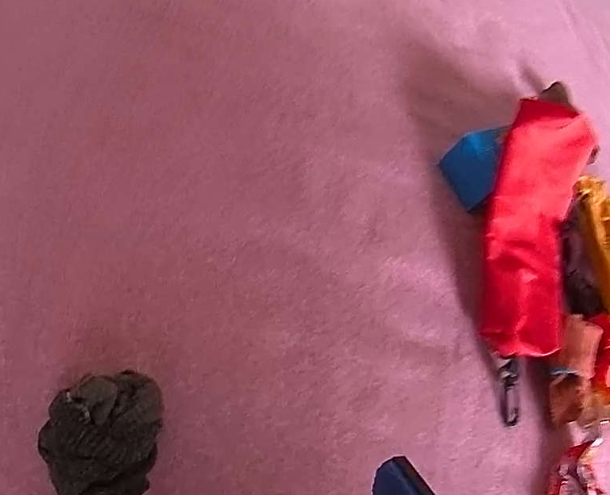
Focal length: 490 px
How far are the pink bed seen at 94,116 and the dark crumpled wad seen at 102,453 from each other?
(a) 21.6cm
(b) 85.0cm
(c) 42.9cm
a
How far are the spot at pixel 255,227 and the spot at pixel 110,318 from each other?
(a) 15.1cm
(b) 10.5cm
b
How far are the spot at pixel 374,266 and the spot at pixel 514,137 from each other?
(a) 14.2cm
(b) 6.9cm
a
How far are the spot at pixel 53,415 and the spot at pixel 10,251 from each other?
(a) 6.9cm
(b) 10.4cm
b
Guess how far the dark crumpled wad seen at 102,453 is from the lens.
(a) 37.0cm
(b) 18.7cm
b
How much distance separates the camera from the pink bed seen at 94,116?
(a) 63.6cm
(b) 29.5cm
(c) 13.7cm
b
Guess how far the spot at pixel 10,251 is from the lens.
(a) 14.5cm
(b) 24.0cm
b
